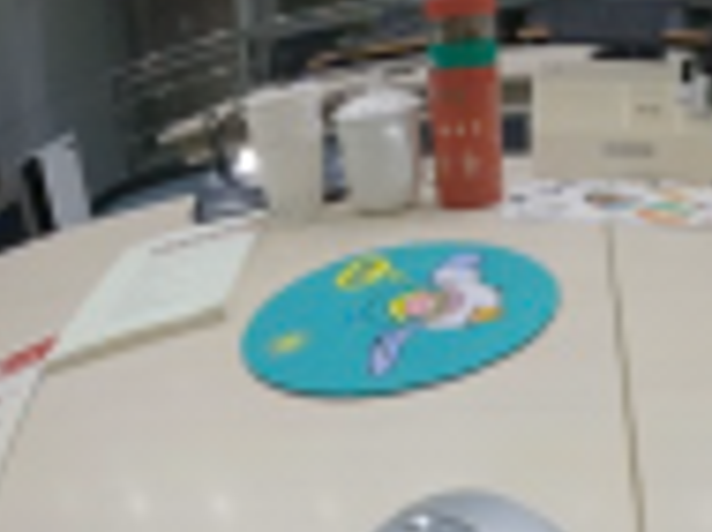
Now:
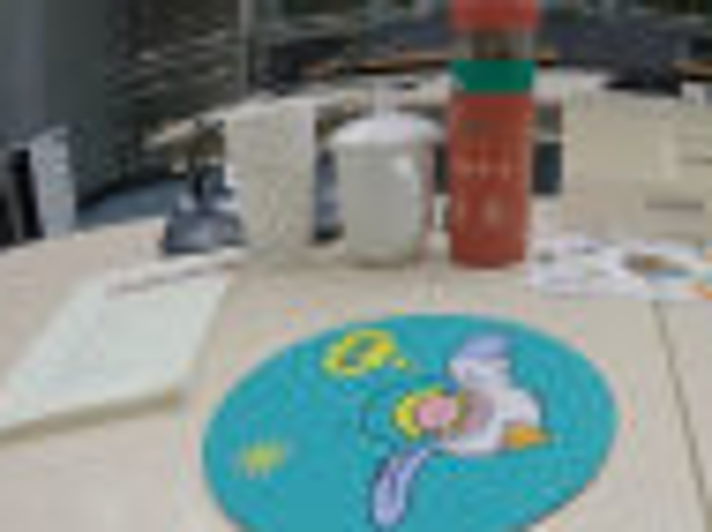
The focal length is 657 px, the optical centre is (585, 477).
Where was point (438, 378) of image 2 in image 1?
[424, 283]
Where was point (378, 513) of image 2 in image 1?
[375, 366]
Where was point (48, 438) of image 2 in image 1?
[111, 355]
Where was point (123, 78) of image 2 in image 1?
[127, 82]
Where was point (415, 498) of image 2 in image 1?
[403, 356]
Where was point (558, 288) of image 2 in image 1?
[524, 218]
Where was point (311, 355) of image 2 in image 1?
[324, 278]
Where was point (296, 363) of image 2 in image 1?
[313, 283]
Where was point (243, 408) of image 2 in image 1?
[272, 314]
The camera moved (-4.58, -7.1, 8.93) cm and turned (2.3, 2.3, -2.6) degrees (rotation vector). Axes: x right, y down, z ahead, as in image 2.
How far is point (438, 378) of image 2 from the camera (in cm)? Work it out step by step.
In image 1: (424, 283)
Lens distortion: too large to triangulate
Depth by eye ≈ 36.1 cm
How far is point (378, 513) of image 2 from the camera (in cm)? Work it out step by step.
In image 1: (375, 366)
Lens distortion: too large to triangulate
Depth by eye ≈ 27.4 cm
